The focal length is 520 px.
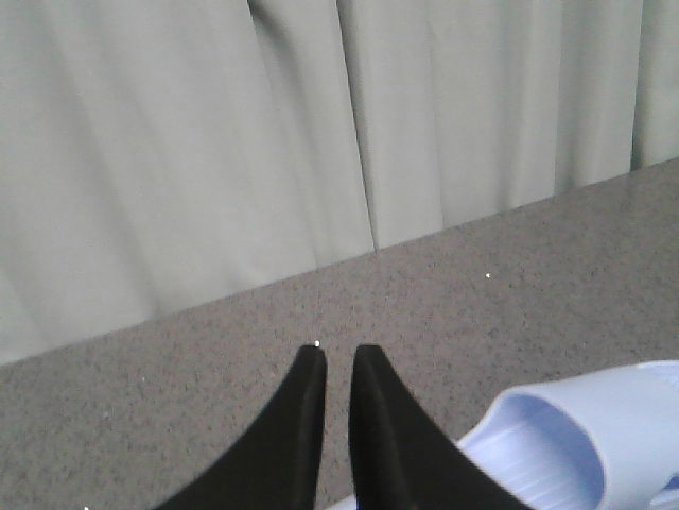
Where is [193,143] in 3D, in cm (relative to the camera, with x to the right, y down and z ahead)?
(-13.7, -8.4, 49.1)

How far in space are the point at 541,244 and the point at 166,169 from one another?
413mm

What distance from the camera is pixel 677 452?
0.261 meters

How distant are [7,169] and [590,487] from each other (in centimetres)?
48.3

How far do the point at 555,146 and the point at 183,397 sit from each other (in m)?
0.518

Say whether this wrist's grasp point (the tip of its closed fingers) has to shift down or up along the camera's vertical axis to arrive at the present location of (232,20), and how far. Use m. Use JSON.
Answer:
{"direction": "up", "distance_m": 0.217}

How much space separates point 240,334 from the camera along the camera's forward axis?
1.683ft

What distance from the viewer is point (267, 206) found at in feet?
1.783

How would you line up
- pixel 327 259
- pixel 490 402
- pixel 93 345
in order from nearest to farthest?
pixel 490 402, pixel 93 345, pixel 327 259

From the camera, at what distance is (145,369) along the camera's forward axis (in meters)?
0.484

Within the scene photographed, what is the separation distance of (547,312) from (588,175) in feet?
0.949

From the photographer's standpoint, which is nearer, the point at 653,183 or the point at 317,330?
the point at 317,330

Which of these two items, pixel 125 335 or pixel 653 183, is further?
pixel 653 183

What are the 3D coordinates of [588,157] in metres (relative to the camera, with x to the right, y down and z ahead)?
(0.325, -0.100, 0.691)

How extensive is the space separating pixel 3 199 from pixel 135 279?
13.6 cm

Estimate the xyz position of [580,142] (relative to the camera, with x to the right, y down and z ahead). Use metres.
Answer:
(0.311, -0.118, 0.682)

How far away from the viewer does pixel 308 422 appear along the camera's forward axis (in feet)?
0.265

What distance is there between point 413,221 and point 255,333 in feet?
0.757

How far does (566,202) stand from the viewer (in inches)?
26.72

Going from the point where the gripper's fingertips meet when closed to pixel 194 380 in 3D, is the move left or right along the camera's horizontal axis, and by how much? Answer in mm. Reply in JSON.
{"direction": "left", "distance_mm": 128}

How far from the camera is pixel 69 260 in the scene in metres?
0.492

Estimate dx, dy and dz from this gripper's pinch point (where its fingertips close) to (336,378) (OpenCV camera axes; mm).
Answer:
(-3, 91, 332)

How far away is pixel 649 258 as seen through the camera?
0.554 metres

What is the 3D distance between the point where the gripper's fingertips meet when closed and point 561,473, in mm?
260

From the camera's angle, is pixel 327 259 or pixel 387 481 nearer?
pixel 387 481

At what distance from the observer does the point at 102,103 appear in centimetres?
45.2

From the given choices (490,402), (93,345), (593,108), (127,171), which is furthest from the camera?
(593,108)
